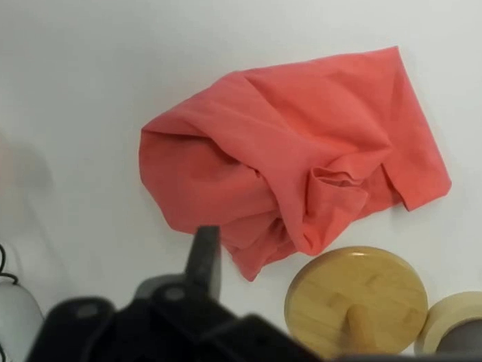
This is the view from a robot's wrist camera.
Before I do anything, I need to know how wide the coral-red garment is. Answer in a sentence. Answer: I'd put it at 6.9 inches.
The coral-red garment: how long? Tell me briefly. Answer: 10.3 inches, roughly.
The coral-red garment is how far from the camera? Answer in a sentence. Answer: I'd say 16.6 inches.
